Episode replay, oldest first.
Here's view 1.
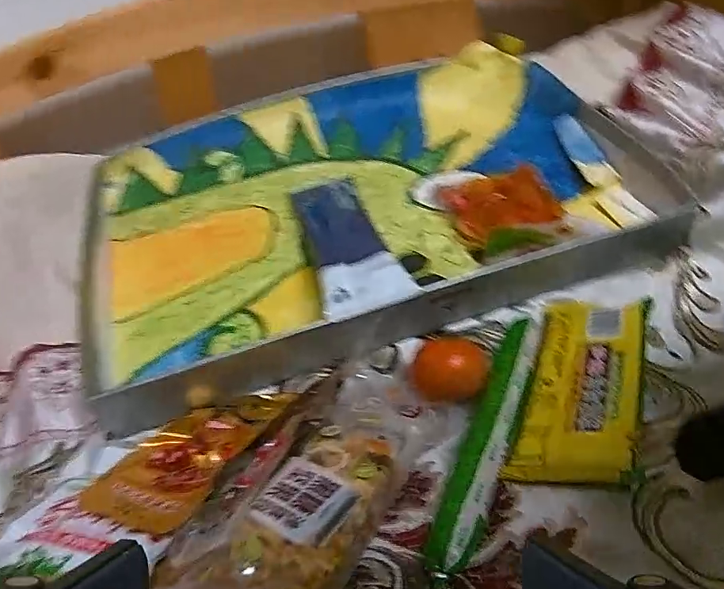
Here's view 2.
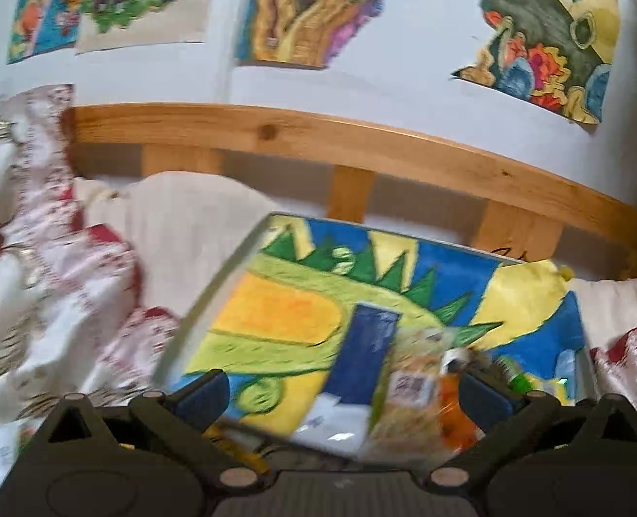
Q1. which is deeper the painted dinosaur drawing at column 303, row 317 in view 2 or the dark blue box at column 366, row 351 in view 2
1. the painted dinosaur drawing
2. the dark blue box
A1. 1

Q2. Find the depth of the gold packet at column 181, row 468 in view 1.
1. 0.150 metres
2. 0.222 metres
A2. 2

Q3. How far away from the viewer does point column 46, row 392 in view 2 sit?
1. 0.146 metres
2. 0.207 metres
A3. 2

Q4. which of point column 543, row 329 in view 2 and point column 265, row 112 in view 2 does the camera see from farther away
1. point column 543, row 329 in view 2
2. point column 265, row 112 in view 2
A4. 2

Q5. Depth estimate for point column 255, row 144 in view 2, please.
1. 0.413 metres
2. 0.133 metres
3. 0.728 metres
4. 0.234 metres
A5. 1

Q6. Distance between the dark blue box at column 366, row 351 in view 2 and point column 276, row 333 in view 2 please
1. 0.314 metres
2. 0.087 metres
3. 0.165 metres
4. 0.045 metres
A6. 2

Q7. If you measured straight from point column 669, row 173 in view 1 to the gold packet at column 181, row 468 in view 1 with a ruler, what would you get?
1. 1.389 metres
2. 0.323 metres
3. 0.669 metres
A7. 2

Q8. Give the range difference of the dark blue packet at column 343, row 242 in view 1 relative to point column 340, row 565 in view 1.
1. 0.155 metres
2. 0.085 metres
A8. 1

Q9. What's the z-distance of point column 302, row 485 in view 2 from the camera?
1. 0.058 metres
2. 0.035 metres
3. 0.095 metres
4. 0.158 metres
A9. 1

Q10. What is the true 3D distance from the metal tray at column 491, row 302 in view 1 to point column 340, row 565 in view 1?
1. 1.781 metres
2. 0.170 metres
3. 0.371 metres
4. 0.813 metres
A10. 2

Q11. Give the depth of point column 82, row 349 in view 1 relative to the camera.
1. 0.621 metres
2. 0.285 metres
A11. 2

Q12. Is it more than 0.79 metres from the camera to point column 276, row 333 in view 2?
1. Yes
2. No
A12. 2

